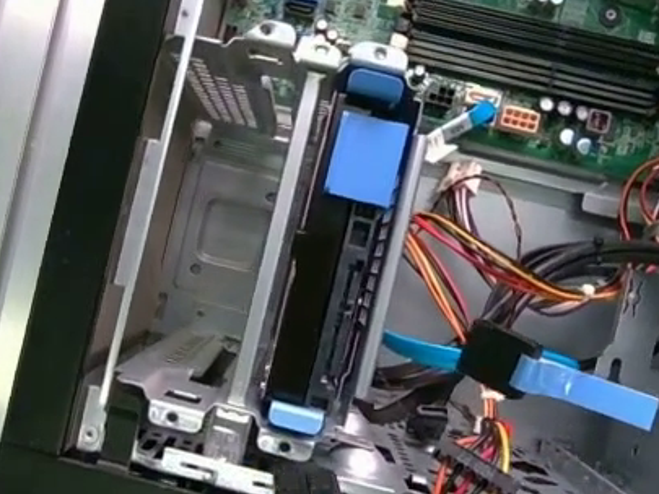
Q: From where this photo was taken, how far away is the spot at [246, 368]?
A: Its depth is about 20.4 cm.
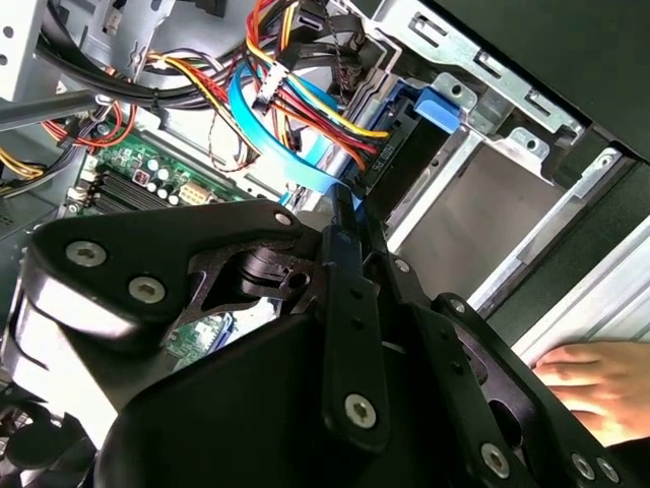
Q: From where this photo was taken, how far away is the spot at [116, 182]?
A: Its depth is about 30.9 cm.
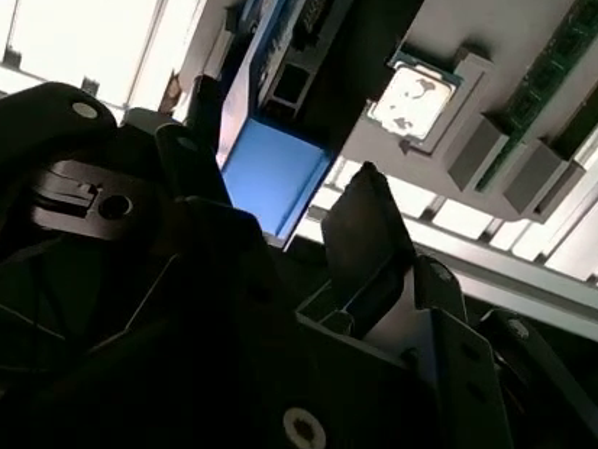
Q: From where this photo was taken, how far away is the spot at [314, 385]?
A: Its depth is about 7.3 cm.
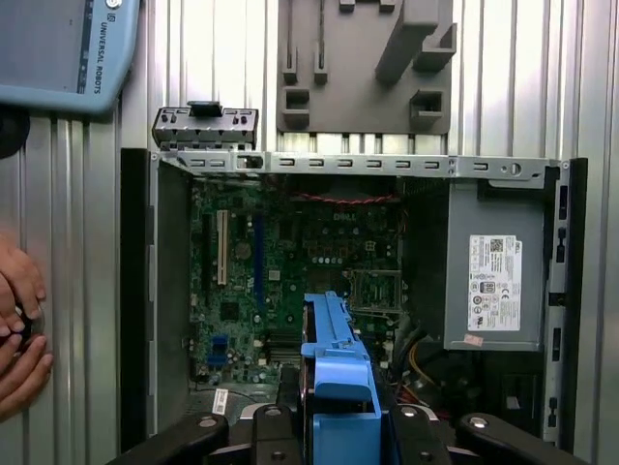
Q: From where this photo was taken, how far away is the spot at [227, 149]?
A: Its depth is about 34.2 cm.
